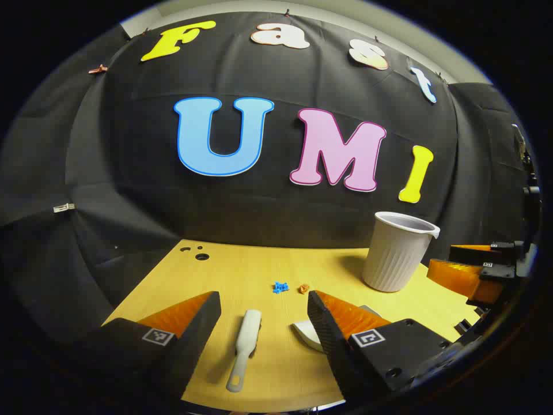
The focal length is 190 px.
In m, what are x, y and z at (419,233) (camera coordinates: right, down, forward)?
(0.373, 0.072, 0.370)

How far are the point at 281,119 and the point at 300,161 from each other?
0.579ft

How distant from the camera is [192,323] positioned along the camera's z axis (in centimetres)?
8.7

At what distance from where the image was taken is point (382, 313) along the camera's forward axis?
0.36 metres

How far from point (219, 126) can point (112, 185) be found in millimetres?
523

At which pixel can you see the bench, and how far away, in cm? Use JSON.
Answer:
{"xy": [250, 271], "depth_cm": 56.3}

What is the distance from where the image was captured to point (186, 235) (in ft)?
2.27

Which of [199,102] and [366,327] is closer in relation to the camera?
[366,327]

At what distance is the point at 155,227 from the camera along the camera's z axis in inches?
25.57

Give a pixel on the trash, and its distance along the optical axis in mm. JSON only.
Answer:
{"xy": [280, 287], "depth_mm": 485}

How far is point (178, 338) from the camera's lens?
66mm

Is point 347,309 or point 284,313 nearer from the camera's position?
point 347,309

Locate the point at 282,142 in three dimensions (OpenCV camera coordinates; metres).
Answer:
(0.023, -0.246, 0.584)

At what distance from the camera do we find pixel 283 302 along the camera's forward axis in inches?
16.72

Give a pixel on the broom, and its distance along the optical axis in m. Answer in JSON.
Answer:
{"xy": [245, 346], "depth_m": 0.240}

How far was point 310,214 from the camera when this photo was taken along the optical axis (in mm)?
698

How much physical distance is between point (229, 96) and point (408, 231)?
702 millimetres

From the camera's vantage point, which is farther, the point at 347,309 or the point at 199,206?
the point at 199,206

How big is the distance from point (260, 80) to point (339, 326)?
695 mm

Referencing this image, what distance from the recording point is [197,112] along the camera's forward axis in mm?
501
